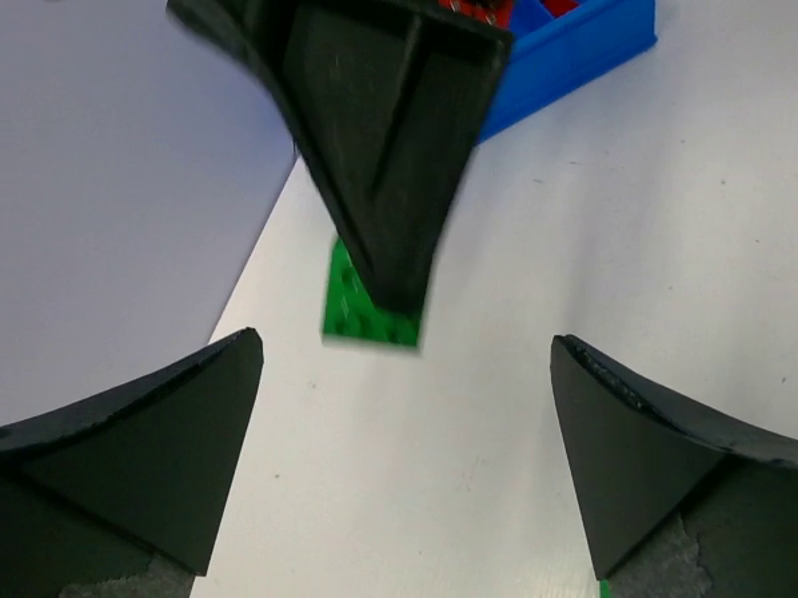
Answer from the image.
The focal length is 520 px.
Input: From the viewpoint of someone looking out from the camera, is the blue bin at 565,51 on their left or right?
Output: Right.
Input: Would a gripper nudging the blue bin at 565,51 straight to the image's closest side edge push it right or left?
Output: Right.
